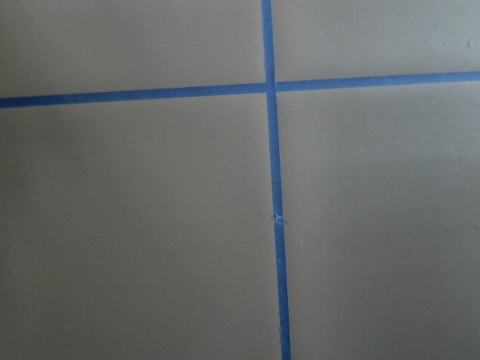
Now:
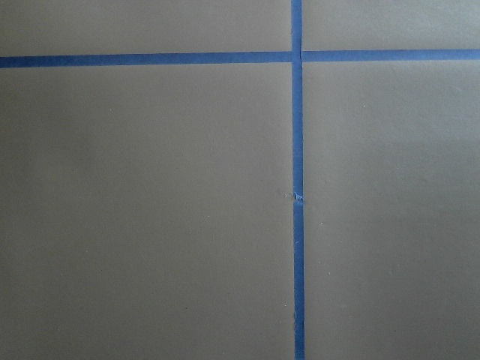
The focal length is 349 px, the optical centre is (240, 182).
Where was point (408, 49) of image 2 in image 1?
[374, 76]
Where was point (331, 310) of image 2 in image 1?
[314, 324]
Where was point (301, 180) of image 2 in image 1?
[280, 201]
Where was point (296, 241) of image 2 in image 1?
[278, 259]
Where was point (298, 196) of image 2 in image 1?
[278, 217]
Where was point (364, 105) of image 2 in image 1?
[336, 129]
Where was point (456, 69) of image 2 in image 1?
[421, 92]
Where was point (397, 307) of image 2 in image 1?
[378, 319]
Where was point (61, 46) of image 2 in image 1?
[53, 87]
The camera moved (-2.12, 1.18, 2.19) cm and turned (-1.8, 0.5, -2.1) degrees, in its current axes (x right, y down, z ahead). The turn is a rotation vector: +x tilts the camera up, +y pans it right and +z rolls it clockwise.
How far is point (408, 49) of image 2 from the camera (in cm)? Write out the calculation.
In image 1: (374, 76)
Lens distortion: small
Without the rotation = (374, 76) rotated by (1.8, -0.5, 2.1) degrees = (376, 69)
Disparity in x = 376 - 408 = -32 px
Pixels from centre = 376 - 240 = 136 px
Depth = (focal length × move right - pixels from centre × move ahead) / disparity = (349 × (-2.12) - 136 × 2.19) / (-32) = (-739.88 - 297.84) / (-32) = -1037.72 / (-32) = 32.4 cm
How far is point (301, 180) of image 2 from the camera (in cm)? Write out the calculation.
In image 1: (280, 201)
Lens distortion: small
Without the rotation = (280, 201) rotated by (1.8, -0.5, 2.1) degrees = (276, 191)
Disparity in x = 276 - 301 = -25 px
Pixels from centre = 276 - 240 = 36 px
Depth = (focal length × move right - pixels from centre × move ahead) / disparity = (349 × (-2.12) - 36 × 2.19) / (-25) = (-739.88 - 78.84) / (-25) = -818.72 / (-25) = 32.7 cm
